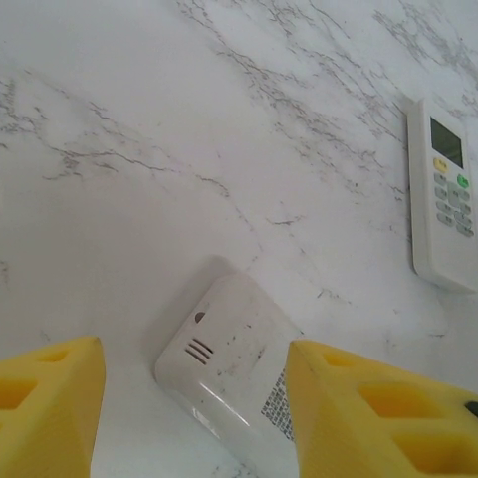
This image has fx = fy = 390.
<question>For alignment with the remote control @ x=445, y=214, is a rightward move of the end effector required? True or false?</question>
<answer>true</answer>
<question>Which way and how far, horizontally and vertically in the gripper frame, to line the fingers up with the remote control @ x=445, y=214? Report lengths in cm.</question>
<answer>right 15.3, down 3.3</answer>
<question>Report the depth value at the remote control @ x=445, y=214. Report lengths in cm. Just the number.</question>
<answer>24.0</answer>
